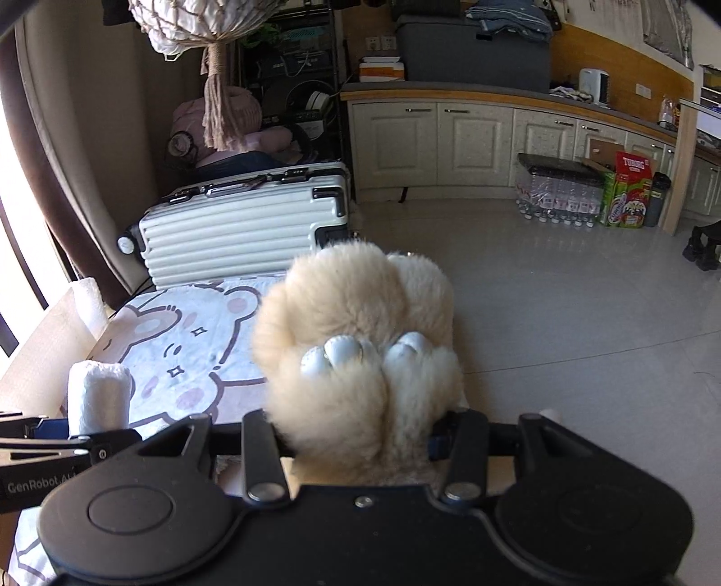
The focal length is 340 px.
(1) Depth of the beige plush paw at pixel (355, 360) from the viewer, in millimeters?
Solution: Maybe 97 millimeters.
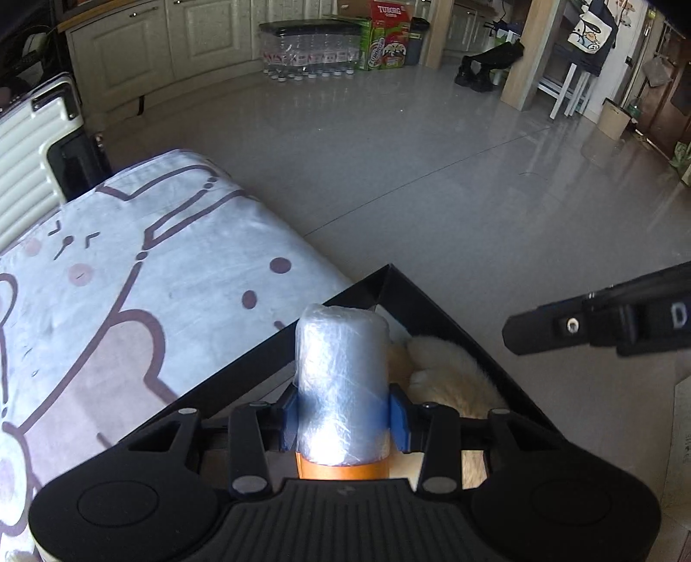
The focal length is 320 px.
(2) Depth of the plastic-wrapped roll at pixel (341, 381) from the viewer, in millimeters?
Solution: Maybe 123 millimeters.
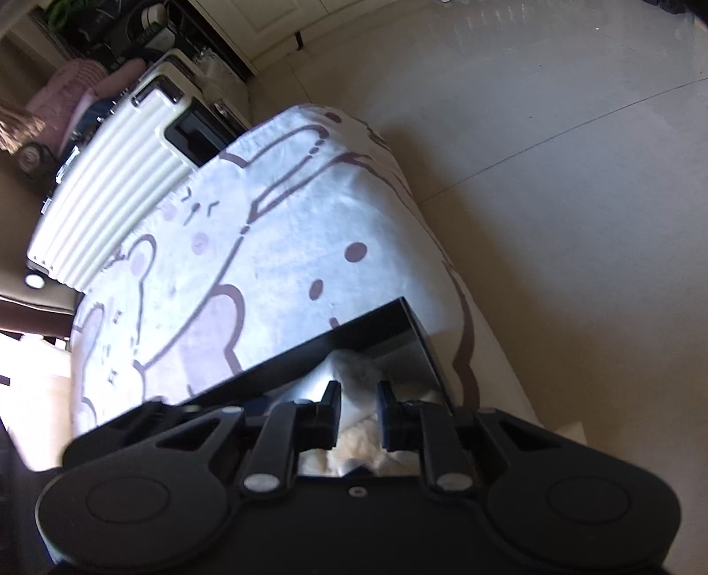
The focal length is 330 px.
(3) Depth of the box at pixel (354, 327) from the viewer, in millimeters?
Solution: Maybe 179 millimeters.
